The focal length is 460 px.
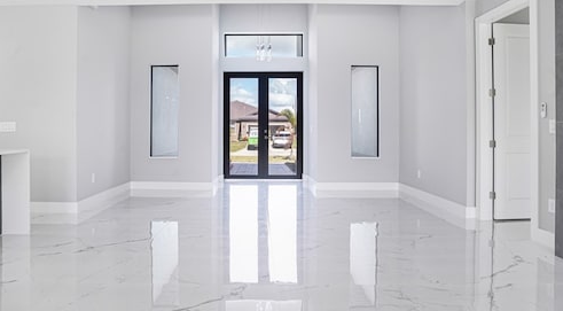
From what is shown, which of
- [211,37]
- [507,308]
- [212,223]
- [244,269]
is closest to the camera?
[507,308]

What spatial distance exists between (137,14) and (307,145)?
4153 mm

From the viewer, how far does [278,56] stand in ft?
31.9

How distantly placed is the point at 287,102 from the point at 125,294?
7.59 meters

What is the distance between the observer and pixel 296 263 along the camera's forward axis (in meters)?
3.50

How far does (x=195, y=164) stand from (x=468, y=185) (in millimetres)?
4468

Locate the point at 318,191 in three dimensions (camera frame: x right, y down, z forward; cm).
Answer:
(61, 59, 780)

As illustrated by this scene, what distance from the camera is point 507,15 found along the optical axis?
4903mm

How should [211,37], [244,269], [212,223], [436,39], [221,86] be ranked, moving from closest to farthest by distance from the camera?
1. [244,269]
2. [212,223]
3. [436,39]
4. [211,37]
5. [221,86]

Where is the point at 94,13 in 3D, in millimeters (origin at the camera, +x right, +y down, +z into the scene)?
(-2445, -1861, 5915)

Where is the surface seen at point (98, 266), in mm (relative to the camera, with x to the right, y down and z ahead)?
(-1330, 806, 3311)

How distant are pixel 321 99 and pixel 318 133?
59cm

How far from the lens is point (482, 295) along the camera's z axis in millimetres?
2842

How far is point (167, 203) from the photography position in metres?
6.39

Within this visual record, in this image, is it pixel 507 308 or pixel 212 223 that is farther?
pixel 212 223

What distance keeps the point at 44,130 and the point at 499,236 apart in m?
5.09

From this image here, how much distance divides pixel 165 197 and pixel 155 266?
3705 mm

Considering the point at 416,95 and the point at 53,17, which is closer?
the point at 53,17

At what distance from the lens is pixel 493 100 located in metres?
5.35

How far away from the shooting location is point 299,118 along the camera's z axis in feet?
32.8

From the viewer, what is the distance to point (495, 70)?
5340 mm

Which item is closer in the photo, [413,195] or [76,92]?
[76,92]

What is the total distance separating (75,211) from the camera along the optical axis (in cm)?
548
